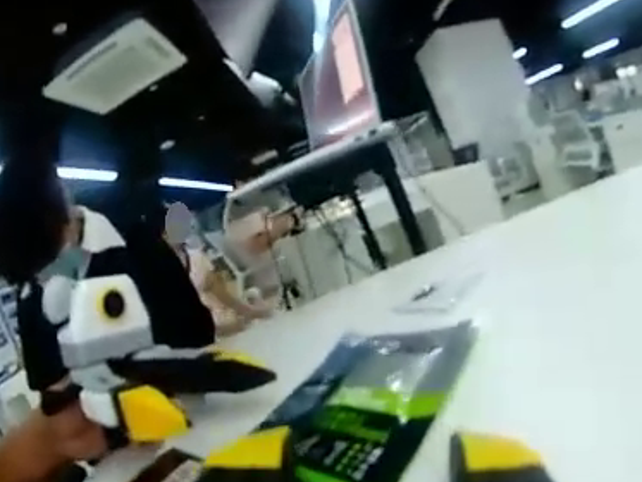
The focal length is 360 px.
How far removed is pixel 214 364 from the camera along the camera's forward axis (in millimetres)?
246

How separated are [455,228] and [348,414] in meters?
1.82

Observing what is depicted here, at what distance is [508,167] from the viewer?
135.08 inches

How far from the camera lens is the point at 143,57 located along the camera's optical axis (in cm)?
235.8

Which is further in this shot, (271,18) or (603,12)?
(603,12)

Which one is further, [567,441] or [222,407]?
[222,407]

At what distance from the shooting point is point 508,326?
0.20 meters

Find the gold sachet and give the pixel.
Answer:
(160, 479)

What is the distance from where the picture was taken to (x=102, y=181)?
15.082ft

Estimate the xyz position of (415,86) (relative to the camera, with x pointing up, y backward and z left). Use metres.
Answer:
(2.318, -4.889, -1.321)

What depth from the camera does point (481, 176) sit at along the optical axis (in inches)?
71.70

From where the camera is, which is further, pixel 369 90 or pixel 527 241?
pixel 369 90

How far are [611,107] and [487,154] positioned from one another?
7.025 feet

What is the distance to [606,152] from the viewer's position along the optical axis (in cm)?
224.8

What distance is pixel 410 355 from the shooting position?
0.702ft

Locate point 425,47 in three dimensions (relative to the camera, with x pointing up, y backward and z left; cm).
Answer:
(270.5, -430.9, -132.8)

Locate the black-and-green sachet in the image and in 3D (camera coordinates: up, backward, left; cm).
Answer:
[376,422], at (-9.1, -16.3, -2.6)

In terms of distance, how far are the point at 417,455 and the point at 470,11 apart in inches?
201.41

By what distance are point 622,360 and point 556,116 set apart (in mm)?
3432
